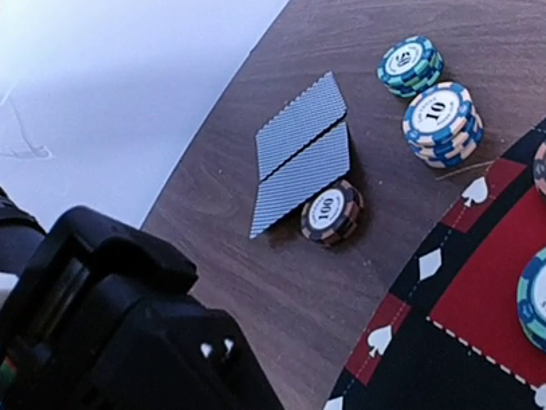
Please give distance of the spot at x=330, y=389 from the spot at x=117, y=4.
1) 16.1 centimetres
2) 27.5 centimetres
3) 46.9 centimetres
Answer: 3) 46.9 centimetres
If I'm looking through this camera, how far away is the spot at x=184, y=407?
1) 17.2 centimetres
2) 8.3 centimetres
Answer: 2) 8.3 centimetres
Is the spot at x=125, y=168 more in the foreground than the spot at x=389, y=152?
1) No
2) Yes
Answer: 1) No
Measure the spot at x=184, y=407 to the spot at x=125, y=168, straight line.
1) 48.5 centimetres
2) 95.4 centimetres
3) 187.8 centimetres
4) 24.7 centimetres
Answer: 1) 48.5 centimetres
